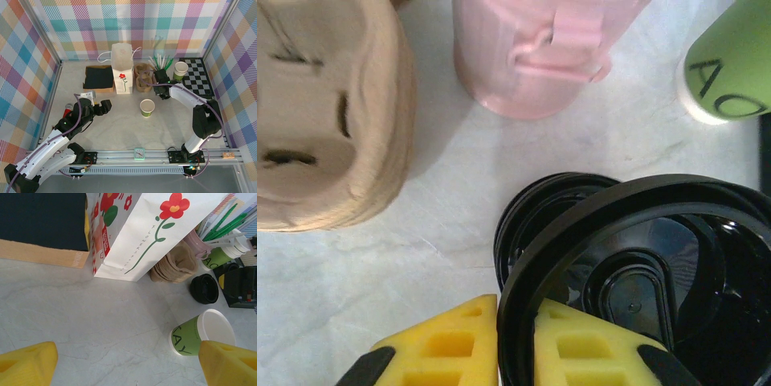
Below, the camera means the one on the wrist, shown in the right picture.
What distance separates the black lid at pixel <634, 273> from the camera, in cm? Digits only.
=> 9.2
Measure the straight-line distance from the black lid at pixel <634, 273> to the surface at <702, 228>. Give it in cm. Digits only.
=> 2.3
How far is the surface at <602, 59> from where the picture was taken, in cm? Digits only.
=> 13.1
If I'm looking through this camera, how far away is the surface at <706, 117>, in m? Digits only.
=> 0.224
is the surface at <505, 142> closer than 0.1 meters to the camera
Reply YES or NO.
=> NO
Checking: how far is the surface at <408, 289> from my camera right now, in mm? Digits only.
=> 188
